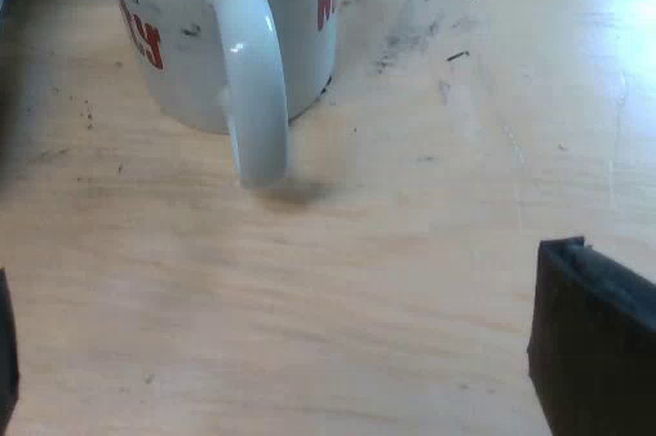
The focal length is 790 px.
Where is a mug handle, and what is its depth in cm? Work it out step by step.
Location: (256, 88)
Edges: (228, 84), (283, 77)
Size in the image = √((283 − 228)² + (84 − 77)²) = 55 px
Actual size ≈ 1.7 cm
Distance from the camera = focal length × actual size / size in the image = 790 × 1.7 / 55 = 24.4 cm
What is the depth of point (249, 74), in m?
0.230
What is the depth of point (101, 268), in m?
0.280
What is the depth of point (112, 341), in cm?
26.4
